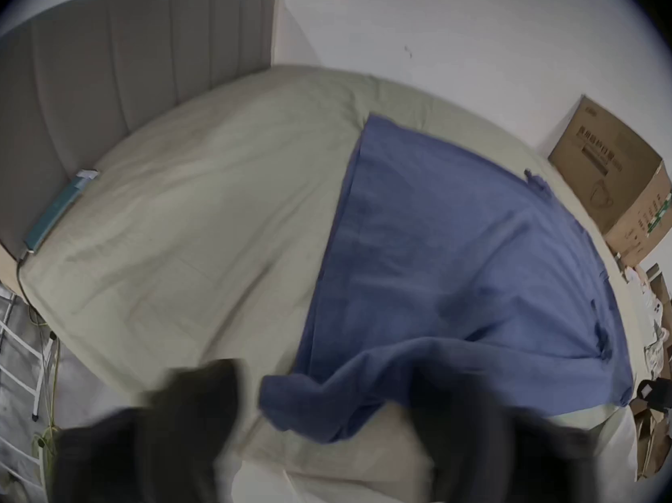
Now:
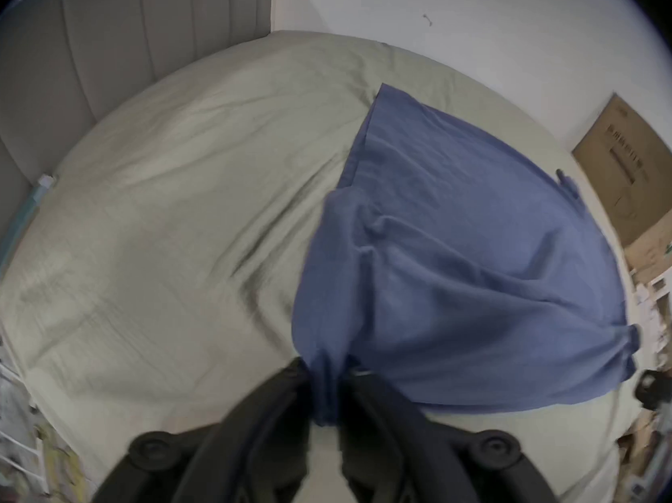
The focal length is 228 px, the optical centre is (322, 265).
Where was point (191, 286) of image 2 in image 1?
[244, 241]
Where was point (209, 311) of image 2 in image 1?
[259, 255]
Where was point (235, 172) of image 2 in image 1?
[268, 173]
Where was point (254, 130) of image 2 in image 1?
[277, 146]
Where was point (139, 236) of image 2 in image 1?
[195, 212]
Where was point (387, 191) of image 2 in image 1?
[376, 187]
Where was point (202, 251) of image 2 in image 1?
[251, 220]
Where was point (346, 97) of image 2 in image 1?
[342, 124]
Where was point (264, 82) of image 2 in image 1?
[276, 111]
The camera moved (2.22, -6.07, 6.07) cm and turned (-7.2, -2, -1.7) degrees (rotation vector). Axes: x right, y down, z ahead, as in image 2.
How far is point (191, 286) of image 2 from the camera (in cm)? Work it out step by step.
Same point in image 1: (244, 241)
Lens distortion: too large to triangulate
Estimated depth: about 13.0 cm
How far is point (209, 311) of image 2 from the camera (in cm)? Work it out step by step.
Same point in image 1: (259, 255)
Lens distortion: too large to triangulate
Estimated depth: about 12.5 cm
